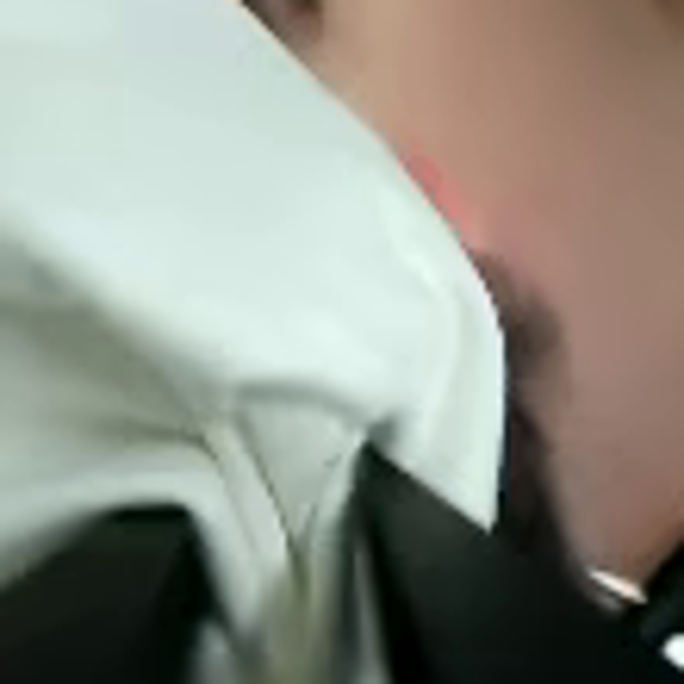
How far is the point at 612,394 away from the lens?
0.486 metres

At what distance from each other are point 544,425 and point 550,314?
0.115ft

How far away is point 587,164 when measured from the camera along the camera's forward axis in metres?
0.477

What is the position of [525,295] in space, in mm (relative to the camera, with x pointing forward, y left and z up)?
(468, -57, 15)

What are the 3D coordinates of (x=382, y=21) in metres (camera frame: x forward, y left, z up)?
(0.438, -0.012, 0.095)

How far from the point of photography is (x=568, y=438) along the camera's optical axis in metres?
0.477

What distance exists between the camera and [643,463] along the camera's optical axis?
49.2 centimetres

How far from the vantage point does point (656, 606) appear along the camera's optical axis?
19.56 inches

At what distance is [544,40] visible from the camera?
0.467 meters

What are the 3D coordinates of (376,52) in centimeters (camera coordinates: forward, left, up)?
(43.7, -1.0, 8.5)

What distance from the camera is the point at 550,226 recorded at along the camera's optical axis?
471 millimetres

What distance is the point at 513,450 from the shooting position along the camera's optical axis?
1.535 ft

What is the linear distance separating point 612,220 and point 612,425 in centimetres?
6.6

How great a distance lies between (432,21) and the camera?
446 mm

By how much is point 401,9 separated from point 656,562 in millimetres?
198
